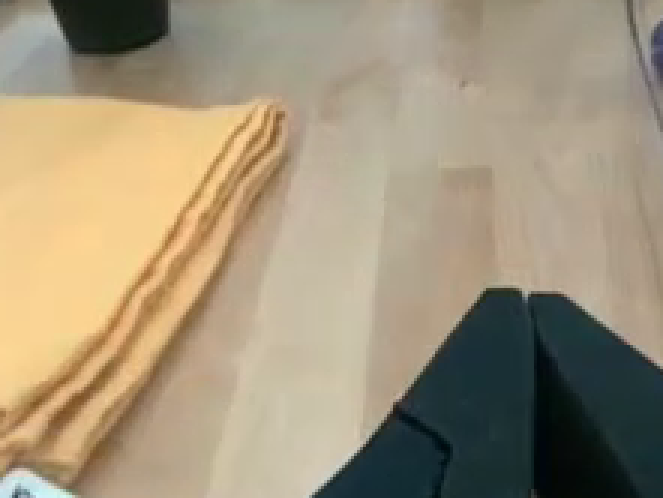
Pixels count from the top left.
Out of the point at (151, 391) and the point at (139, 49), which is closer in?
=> The point at (151, 391).
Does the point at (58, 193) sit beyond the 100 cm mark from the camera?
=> No.
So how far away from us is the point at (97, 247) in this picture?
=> About 39.9 cm.
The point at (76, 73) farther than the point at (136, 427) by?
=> About 23.9 cm.
